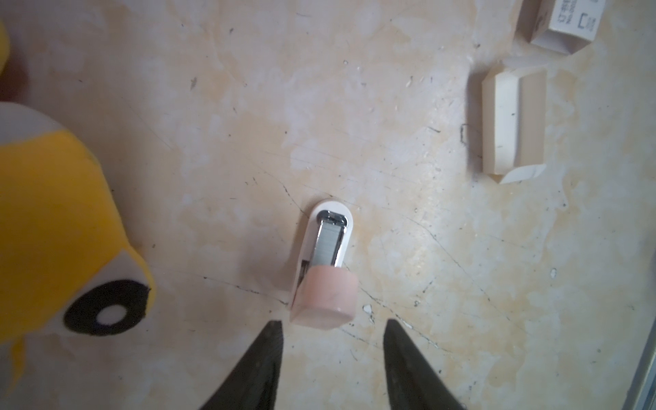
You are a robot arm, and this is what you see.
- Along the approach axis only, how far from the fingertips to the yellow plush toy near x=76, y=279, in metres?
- Approximately 0.011 m.
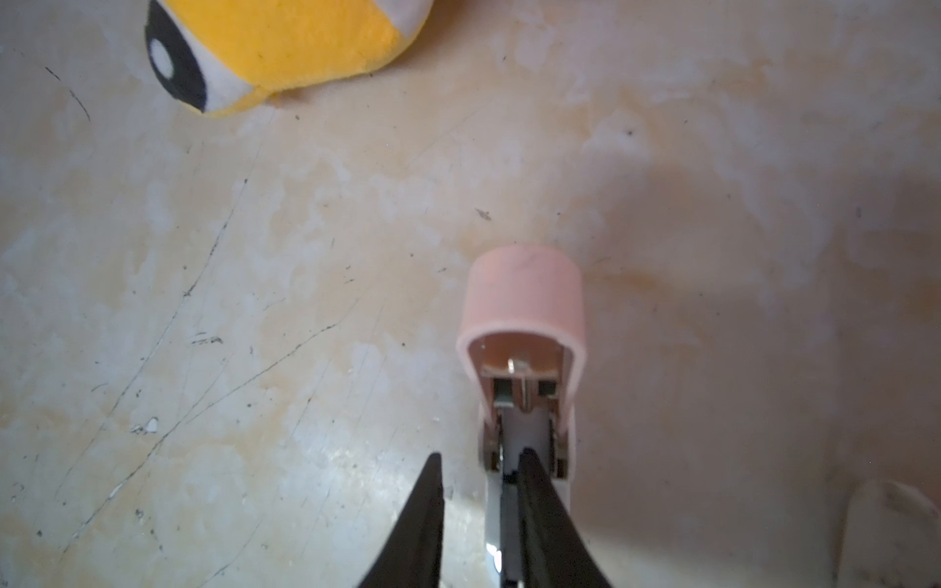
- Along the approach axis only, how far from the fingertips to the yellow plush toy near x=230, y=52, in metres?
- Approximately 0.057 m.
